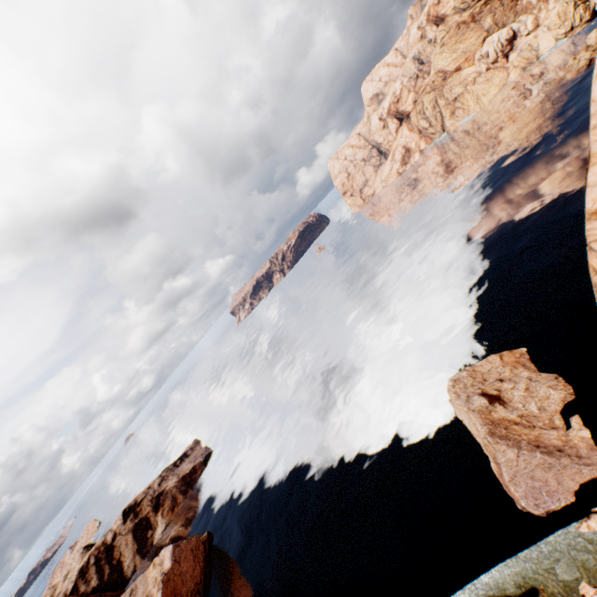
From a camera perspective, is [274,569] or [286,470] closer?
[274,569]

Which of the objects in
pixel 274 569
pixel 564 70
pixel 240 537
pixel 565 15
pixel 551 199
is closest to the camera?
pixel 274 569

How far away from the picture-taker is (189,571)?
133 feet

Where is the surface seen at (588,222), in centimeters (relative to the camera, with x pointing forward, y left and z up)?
(2353, -2283, 599)

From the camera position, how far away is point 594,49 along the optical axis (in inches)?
2461

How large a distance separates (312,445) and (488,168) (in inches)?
2598

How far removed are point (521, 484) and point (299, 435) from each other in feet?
114

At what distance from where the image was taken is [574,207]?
3672 cm

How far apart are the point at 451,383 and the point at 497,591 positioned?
15.7 m

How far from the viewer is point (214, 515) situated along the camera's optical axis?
54.9 m

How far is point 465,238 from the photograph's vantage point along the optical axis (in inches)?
2036

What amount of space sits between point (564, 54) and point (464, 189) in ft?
156

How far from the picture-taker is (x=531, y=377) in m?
26.5

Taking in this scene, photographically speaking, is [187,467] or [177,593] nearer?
[177,593]

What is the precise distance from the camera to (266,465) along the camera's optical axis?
52500 millimetres

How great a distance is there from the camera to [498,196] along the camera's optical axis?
52.8m

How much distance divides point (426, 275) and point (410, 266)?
8.02 m

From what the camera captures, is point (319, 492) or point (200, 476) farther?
point (200, 476)

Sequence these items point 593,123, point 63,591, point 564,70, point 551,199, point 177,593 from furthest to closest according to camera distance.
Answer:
point 564,70 → point 63,591 → point 551,199 → point 177,593 → point 593,123

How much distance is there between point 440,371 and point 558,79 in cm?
7753

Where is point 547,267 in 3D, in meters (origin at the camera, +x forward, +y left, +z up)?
(33.72, -28.08, 3.53)

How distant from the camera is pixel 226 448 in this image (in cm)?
7269

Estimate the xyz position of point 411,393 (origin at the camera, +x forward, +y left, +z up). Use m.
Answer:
(36.88, -14.00, -11.70)
